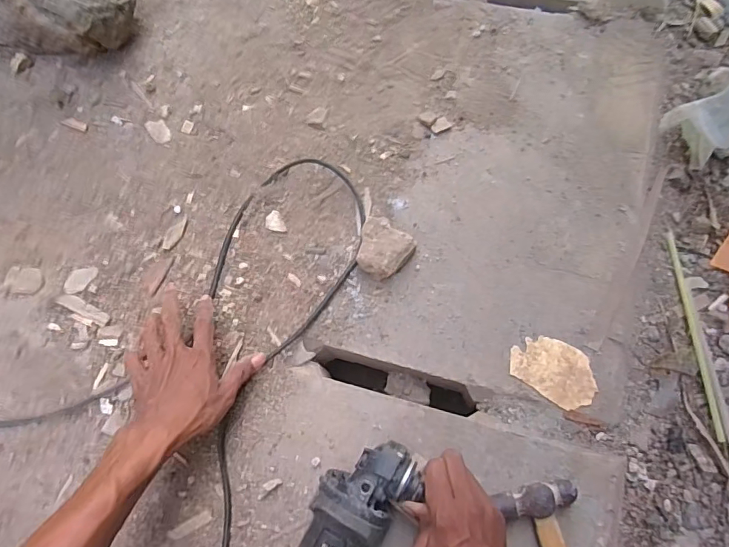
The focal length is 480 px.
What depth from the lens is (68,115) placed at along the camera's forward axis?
2.173 ft

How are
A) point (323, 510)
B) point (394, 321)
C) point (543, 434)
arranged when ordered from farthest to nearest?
1. point (394, 321)
2. point (543, 434)
3. point (323, 510)

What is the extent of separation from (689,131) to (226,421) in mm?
663

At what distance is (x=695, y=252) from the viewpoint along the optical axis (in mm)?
564

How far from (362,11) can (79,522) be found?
2.357ft

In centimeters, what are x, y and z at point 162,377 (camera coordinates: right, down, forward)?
(-19.8, 10.3, 48.9)

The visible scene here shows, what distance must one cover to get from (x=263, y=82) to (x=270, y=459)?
50.6 centimetres

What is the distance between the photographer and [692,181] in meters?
0.59

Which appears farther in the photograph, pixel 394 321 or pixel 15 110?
pixel 15 110

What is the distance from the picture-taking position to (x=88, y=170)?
645 millimetres

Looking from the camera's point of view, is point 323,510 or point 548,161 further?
point 548,161

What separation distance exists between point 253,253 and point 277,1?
408 millimetres

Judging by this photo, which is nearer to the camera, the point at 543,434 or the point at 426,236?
the point at 543,434

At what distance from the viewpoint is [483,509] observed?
0.41 metres

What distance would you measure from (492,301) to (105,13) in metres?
0.59

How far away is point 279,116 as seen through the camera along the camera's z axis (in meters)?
0.68

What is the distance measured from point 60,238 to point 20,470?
266 mm

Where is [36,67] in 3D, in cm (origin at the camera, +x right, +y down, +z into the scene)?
(-43.6, -27.6, 67.4)

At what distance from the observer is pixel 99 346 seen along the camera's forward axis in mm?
579

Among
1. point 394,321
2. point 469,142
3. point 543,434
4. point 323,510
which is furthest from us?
point 469,142

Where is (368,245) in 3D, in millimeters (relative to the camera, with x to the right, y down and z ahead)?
(6, -33, 570)

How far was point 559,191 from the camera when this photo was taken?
0.60m

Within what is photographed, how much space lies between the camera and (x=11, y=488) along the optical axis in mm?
525
